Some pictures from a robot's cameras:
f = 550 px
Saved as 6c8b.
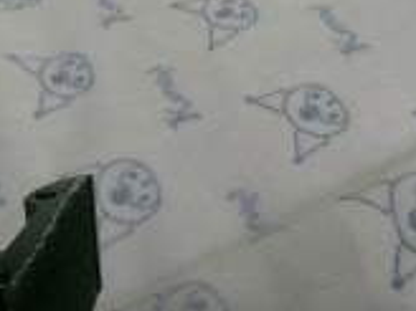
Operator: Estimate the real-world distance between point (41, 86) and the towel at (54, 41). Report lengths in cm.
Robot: 2
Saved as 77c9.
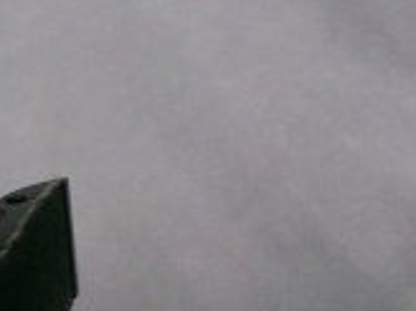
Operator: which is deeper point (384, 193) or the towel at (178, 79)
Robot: towel at (178, 79)
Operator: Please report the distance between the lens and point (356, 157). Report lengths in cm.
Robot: 16
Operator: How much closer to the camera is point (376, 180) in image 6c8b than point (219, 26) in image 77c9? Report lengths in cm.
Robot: 5
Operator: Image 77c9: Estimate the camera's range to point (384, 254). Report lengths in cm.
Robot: 14
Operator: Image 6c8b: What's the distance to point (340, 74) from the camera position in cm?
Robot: 17
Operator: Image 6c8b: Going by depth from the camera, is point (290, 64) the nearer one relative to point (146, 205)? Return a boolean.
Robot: False
